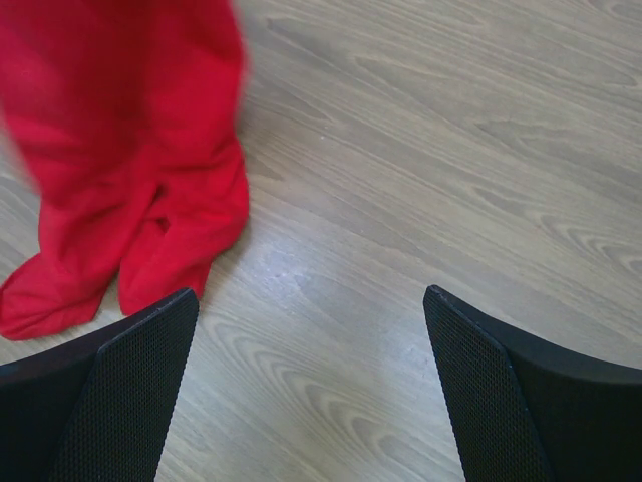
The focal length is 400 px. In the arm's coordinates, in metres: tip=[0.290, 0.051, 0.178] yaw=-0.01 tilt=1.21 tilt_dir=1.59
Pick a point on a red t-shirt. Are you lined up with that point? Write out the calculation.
Red t-shirt: pixel (129, 161)
Spot straight below the gripper: (333, 339)
Gap right in the image ≈ -0.159 m
Gap up in the image ≈ 0.137 m
Image right, in the arm's axes = (cos(yaw), sin(yaw)) = (cos(-0.01), sin(-0.01)) = (1.000, -0.010)
Image up, in the arm's axes = (-sin(yaw), cos(yaw)) = (0.010, 1.000)
Move = gap right · image right + gap up · image up = -0.159 · (1.000, -0.010) + 0.137 · (0.010, 1.000) = (-0.158, 0.139) m
Goal = tip + move = (0.290, 0.051) + (-0.158, 0.139) = (0.132, 0.190) m
Distance to move = √((-0.158)² + 0.139²) = 0.210 m
Lined up (within 0.02 m)? 0.210 ≥ 0.02, so no
